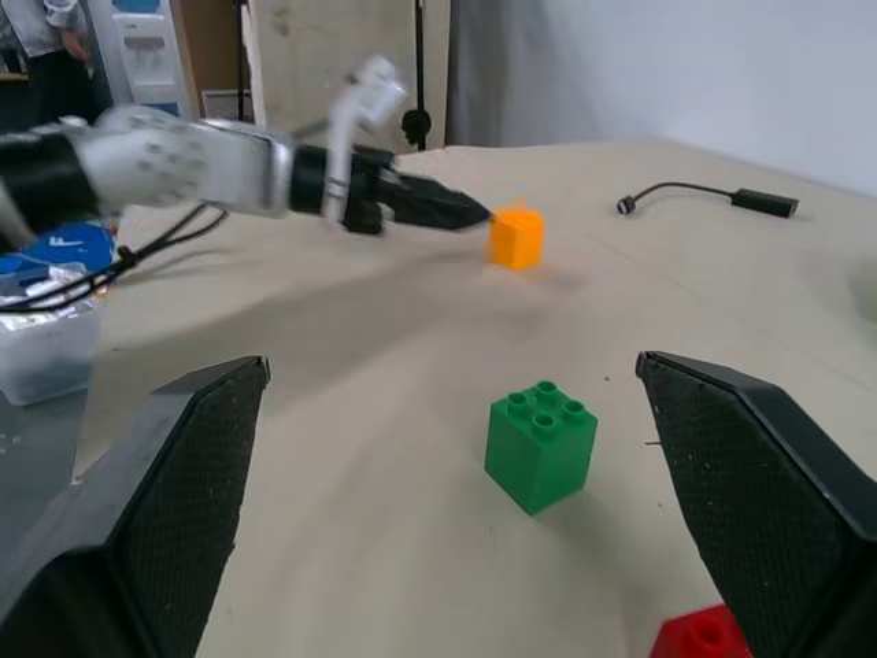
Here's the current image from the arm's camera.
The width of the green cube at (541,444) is 53 mm.
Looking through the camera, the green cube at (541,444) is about 204 mm away.
